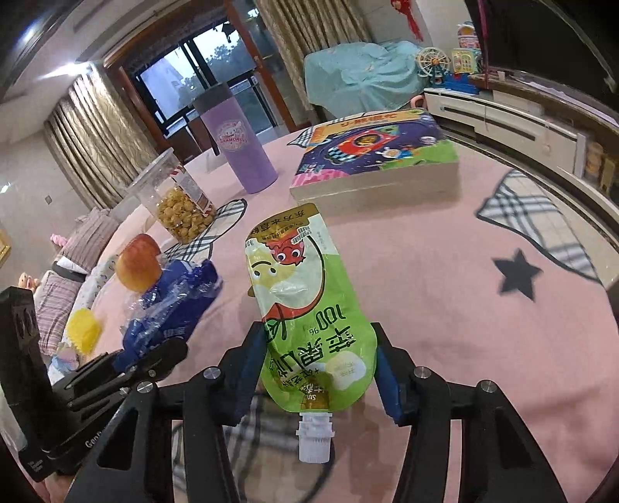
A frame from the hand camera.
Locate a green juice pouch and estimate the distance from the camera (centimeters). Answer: (310,321), 11.5 centimetres
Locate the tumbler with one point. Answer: (240,143)
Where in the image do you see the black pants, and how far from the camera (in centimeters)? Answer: I'd need a view that shows the black pants, and this one doesn't.
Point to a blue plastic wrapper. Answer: (170,306)
